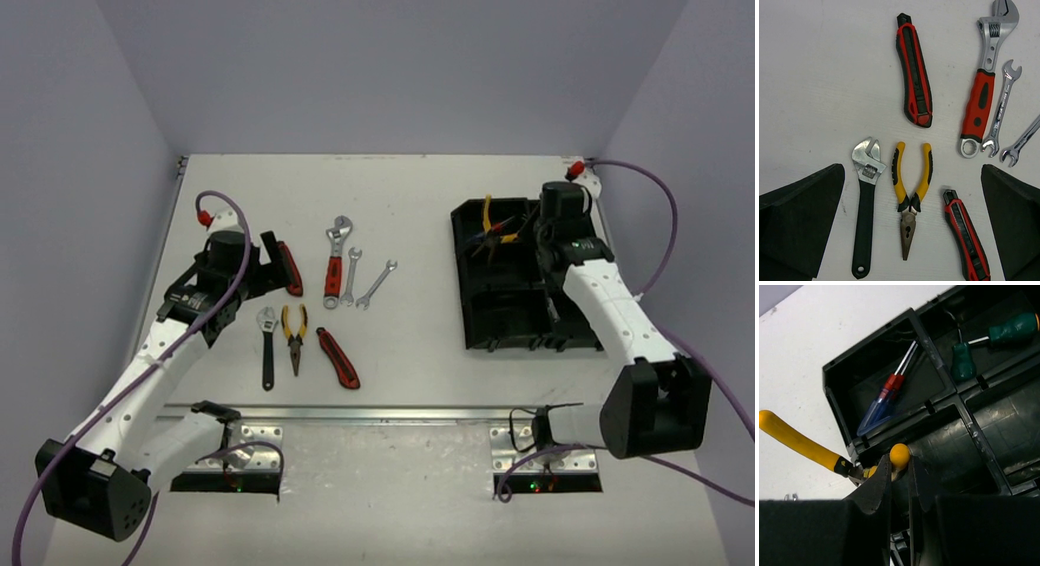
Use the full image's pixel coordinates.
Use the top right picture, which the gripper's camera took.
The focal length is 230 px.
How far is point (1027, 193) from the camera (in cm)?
9.2
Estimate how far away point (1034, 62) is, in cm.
37.1
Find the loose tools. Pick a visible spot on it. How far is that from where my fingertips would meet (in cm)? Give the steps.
Where the fingertips would meet: pixel (911, 168), depth: about 14.9 cm
Loose tools: pixel (914, 76), depth: about 31.3 cm
Forward = object depth - fingertip depth = 31.3 - 14.9 = 16.4 cm
Right of the fingertips: about -0.4 cm
Down from the fingertips: about -10.8 cm
Straight-line distance = sqrt(forward^2 + right^2 + down^2) = sqrt(16.4^2 + (-0.4)^2 + (-10.8)^2) = 19.6 cm
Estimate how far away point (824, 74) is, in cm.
30.3
